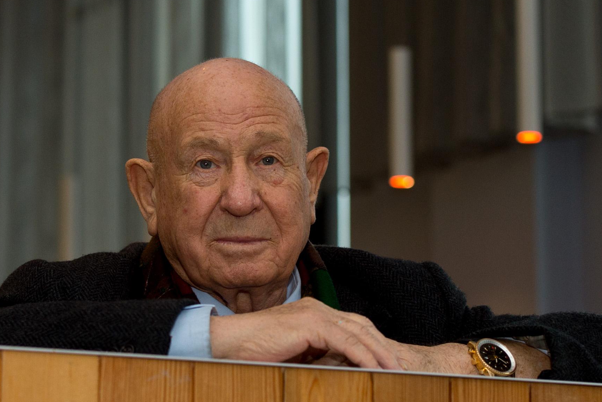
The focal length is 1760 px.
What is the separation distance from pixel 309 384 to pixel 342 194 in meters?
8.11

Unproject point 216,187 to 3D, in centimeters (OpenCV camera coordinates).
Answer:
(-16, -3, 343)

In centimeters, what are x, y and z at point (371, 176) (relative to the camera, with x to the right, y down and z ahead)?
(37, -13, 920)

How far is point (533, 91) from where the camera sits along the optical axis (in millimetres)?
6613

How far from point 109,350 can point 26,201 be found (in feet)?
37.2

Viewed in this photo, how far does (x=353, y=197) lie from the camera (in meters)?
9.83

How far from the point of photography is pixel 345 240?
1024cm

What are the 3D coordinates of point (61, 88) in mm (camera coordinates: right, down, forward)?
(-1832, -860, 13453)

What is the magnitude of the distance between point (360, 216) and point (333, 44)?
0.98 meters

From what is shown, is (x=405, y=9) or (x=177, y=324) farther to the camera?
(x=405, y=9)

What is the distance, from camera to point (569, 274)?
25.0 ft

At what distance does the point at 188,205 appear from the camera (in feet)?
11.3

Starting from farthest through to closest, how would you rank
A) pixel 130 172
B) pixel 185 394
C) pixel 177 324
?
pixel 130 172 > pixel 177 324 > pixel 185 394

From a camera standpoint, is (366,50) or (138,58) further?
(138,58)

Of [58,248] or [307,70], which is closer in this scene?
[307,70]

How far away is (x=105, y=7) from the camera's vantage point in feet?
42.7

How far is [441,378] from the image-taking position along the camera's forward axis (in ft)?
6.87

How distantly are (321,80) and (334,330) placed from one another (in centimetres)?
737

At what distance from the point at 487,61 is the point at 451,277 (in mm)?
1372

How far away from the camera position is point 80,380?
1.98 m

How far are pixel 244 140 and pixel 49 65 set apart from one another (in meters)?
10.5

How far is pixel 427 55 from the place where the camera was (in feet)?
28.0

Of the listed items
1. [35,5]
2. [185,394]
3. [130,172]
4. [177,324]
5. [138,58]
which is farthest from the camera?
[35,5]
